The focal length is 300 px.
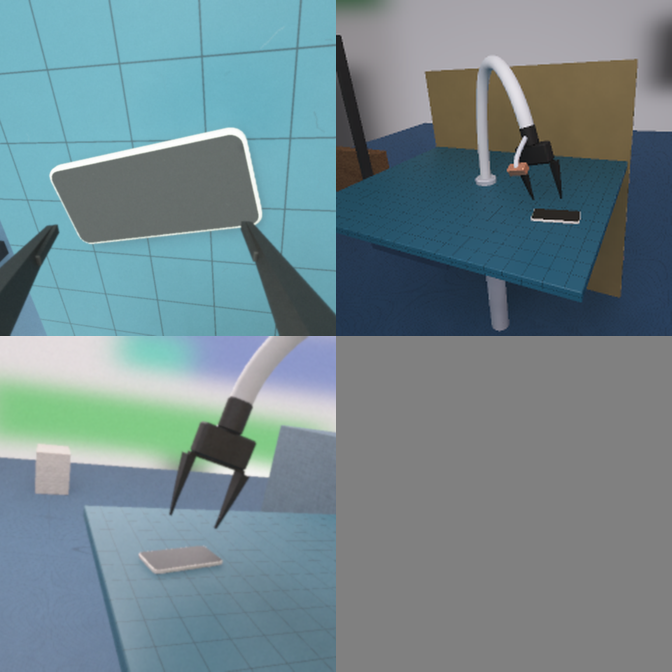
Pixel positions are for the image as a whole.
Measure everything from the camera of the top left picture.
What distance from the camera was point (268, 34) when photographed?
0.17 metres

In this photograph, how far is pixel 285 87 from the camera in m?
0.18

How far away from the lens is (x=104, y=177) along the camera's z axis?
224 millimetres

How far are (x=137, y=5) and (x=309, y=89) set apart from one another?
11.2 cm

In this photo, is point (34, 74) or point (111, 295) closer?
point (34, 74)

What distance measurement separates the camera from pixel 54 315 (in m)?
0.33

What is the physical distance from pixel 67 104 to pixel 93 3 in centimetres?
6.8

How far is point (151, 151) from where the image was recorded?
20.5cm

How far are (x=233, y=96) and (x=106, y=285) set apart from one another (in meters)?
0.21

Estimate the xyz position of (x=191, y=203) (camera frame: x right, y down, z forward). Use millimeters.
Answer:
(17, 26, 216)

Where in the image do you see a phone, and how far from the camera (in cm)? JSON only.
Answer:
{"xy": [162, 189], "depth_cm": 21.7}

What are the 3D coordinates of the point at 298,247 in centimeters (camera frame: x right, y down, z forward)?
(9.7, 5.9, 22.2)

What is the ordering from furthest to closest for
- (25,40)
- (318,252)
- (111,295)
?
(111,295), (318,252), (25,40)

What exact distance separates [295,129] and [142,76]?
0.334 feet

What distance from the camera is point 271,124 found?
0.19 meters

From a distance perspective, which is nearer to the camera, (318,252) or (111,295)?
(318,252)

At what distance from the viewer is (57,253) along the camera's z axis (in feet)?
0.93

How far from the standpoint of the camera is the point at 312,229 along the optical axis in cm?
21.3
